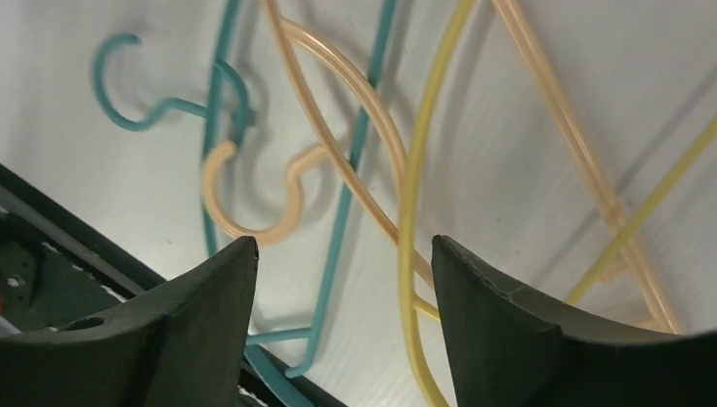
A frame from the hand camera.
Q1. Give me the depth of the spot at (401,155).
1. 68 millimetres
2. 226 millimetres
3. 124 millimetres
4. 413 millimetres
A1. 2

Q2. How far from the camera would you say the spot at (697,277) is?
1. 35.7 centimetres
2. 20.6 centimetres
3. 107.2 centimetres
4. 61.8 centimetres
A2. 2

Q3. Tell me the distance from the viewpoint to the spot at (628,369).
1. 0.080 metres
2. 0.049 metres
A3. 2

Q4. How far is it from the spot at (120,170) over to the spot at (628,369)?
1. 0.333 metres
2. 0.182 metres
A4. 1

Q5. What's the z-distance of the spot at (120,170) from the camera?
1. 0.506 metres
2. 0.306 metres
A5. 2

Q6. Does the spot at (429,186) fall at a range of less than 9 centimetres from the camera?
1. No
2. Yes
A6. 1

